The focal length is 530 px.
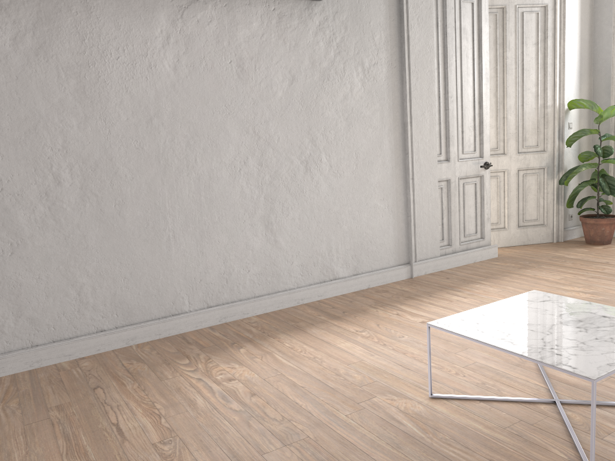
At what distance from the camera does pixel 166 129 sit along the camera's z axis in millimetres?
3751

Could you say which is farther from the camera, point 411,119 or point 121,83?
point 411,119

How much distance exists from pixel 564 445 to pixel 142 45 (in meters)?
3.37

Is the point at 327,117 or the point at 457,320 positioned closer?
the point at 457,320

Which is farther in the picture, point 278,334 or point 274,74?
point 274,74

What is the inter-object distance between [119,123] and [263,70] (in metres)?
1.18

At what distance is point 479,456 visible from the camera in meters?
2.17

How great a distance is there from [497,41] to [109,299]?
4.82 m

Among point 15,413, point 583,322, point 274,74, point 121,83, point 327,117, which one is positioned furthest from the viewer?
point 327,117

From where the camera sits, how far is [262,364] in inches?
128

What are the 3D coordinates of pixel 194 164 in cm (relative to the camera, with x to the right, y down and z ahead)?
(-82, -52, 388)

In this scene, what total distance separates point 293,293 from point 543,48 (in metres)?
4.06

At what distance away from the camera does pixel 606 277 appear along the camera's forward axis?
15.3 feet

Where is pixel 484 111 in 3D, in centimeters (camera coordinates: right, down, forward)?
(182, -126, 547)

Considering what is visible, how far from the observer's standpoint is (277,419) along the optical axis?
102 inches

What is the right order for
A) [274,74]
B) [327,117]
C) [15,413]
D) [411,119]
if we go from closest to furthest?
[15,413], [274,74], [327,117], [411,119]

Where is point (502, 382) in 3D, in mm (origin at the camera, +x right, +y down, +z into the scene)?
(1029, 777, 2813)

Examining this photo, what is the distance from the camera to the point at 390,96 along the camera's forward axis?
188 inches

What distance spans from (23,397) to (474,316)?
2.52 meters

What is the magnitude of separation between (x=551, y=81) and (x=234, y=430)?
535cm

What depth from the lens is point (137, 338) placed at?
3.77m

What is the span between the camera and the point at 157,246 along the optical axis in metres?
3.80

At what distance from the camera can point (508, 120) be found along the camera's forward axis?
5.99 m
